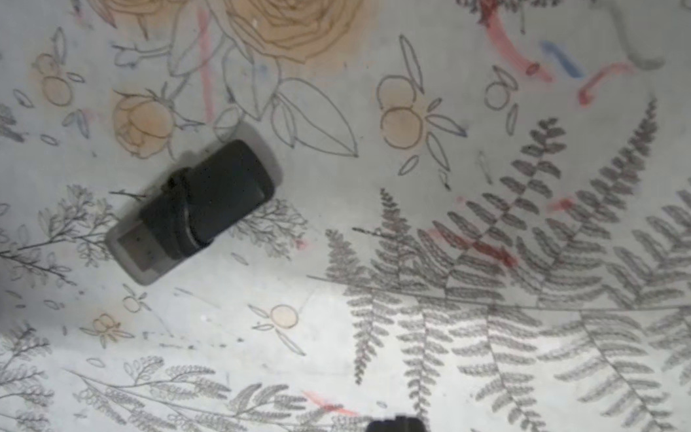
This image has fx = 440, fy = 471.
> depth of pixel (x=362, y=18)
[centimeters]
10.4 cm
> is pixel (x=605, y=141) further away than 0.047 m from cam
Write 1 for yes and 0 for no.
1
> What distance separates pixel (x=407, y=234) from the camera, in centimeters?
12.1 cm
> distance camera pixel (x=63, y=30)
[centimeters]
12.5 cm
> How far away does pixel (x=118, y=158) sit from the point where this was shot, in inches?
5.3 in
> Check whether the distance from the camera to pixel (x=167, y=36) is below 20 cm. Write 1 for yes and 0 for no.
1
